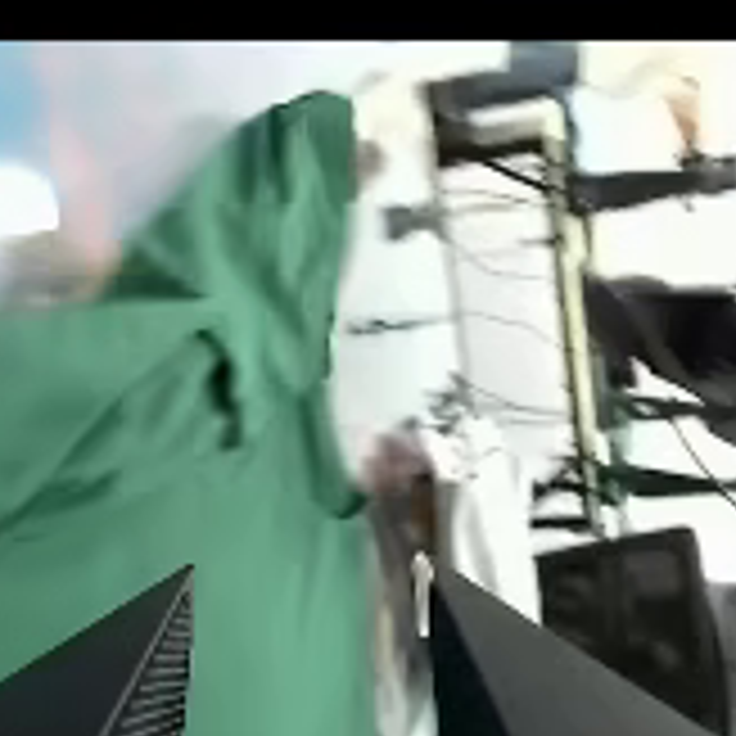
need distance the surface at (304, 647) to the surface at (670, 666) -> 50.1 inches
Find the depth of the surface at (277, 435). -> 25.4 inches
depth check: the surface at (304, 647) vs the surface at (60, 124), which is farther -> the surface at (304, 647)
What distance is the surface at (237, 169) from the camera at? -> 23.7 inches
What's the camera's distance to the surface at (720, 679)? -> 68.9 inches
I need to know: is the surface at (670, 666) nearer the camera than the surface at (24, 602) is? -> no
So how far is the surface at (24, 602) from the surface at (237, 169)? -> 11.9 inches
